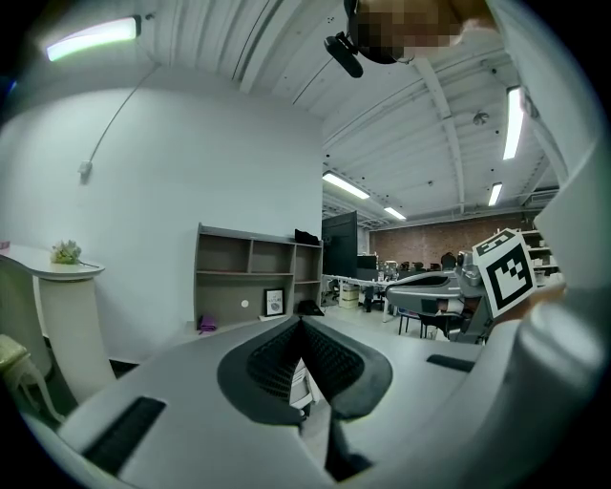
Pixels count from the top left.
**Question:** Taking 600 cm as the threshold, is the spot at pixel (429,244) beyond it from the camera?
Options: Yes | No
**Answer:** No

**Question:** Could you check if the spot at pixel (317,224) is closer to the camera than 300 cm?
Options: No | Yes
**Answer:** Yes

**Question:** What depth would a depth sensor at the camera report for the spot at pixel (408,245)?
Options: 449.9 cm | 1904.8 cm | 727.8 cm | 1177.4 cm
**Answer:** 449.9 cm

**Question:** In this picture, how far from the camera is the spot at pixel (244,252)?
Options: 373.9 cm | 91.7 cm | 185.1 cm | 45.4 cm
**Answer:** 91.7 cm

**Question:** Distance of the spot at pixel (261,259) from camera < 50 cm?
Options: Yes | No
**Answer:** No

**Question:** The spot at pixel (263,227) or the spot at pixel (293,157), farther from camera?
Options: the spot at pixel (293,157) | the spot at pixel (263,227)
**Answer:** the spot at pixel (293,157)

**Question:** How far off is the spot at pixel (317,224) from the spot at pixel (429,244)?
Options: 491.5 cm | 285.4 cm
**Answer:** 491.5 cm

